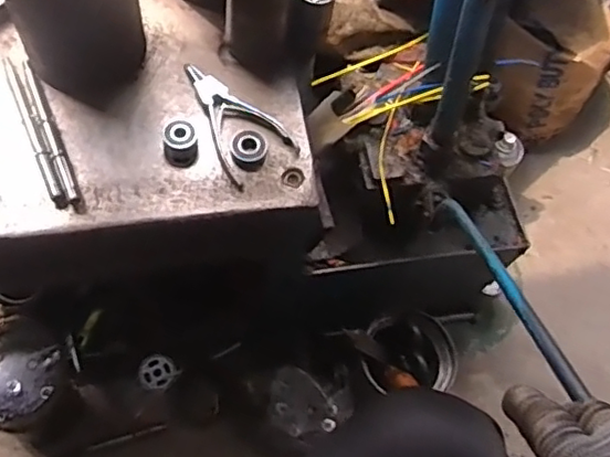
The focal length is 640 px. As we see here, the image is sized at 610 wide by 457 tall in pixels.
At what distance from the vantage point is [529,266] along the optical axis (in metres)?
1.073

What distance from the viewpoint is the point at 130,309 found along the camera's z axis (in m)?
0.934

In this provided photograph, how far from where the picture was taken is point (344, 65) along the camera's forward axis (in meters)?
0.777

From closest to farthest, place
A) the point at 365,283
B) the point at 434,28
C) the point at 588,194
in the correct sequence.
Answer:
1. the point at 434,28
2. the point at 365,283
3. the point at 588,194

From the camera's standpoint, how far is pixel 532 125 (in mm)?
1104

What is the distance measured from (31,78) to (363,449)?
0.444 metres

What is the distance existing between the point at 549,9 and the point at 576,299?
0.468 m

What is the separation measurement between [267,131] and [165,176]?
4.16 inches

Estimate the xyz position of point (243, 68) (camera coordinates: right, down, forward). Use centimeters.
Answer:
(-6.2, -16.0, 64.2)

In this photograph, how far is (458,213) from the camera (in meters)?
0.632

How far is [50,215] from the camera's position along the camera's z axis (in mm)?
549

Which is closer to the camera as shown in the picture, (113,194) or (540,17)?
(113,194)

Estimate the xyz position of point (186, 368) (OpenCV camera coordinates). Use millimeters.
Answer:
(-173, 202, 928)

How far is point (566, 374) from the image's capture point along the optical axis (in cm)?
41.8

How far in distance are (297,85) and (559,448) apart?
430 millimetres

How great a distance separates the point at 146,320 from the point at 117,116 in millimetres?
416

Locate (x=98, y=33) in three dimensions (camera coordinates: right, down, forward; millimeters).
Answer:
(-182, -172, 557)

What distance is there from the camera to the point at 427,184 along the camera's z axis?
71.6cm

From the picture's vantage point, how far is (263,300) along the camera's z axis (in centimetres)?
93.0

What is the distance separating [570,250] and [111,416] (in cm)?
77.1

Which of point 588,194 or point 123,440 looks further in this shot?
point 588,194

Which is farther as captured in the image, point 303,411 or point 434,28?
point 303,411

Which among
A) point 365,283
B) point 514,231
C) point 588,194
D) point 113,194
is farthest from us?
point 588,194
